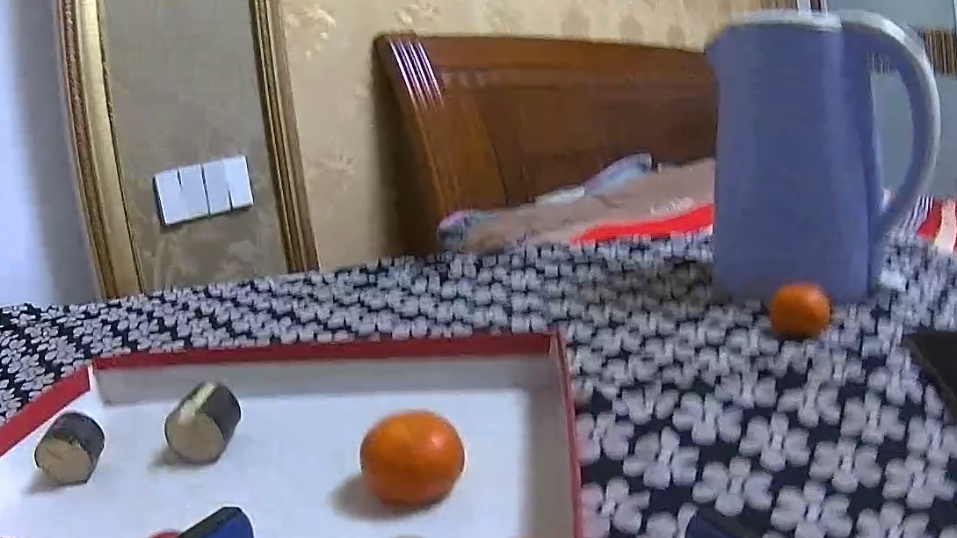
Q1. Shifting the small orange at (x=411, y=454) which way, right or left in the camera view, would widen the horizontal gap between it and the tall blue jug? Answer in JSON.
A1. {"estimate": "left"}

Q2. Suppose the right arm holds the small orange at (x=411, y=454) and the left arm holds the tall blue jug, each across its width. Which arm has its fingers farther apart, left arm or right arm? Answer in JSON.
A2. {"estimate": "left arm"}

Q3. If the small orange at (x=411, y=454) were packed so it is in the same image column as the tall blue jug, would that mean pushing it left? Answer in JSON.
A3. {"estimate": "no"}

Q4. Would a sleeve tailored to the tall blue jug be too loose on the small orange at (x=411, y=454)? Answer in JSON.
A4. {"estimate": "yes"}

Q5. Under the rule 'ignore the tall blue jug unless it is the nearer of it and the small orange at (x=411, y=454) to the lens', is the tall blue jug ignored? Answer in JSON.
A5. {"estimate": "yes"}

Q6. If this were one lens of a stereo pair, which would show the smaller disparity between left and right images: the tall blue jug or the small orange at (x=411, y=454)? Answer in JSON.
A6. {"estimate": "the tall blue jug"}

